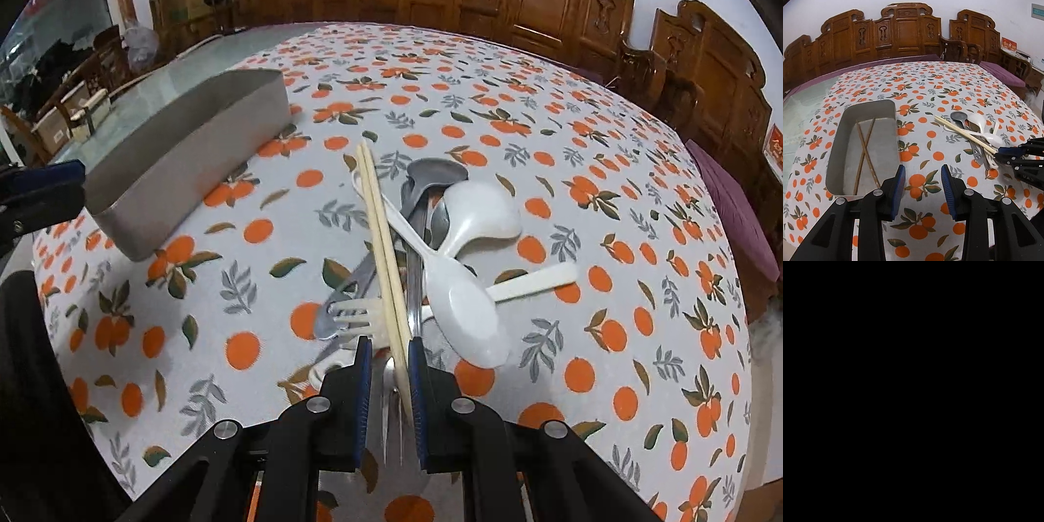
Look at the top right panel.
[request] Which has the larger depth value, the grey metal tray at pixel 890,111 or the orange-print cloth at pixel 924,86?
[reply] the orange-print cloth
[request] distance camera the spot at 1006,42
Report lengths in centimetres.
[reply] 103.8 cm
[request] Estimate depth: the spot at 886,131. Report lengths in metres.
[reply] 0.287 m
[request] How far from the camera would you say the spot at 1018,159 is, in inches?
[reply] 6.0 in
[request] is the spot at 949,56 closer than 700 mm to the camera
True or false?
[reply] false
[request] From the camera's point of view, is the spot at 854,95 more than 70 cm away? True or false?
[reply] false
